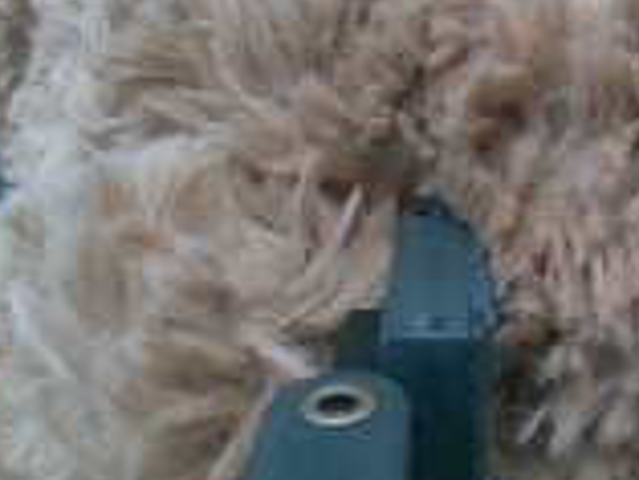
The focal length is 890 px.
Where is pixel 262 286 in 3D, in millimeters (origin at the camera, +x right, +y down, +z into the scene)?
(-6, 5, 97)

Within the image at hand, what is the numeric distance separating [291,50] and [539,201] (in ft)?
0.11

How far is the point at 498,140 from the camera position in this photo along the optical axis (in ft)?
0.30

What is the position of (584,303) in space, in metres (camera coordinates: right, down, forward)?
(0.026, 0.006, 0.085)

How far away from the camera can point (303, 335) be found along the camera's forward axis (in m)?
0.10

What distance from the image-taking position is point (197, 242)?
10.1 centimetres

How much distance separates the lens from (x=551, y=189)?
0.09 m

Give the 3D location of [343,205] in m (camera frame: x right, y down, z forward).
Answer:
(0.003, -0.004, 0.097)

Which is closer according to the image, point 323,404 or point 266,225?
point 323,404

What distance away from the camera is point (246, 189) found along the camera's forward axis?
4.01 inches

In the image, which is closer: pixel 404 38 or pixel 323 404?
pixel 323 404

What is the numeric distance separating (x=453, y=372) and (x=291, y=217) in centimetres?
2.8

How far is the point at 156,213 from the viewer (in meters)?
0.10

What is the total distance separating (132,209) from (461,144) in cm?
3.8

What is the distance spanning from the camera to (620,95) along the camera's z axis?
0.282ft

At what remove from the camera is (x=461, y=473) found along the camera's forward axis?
0.08 metres

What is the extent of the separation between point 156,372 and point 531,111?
0.05m

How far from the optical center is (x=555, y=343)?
86 mm
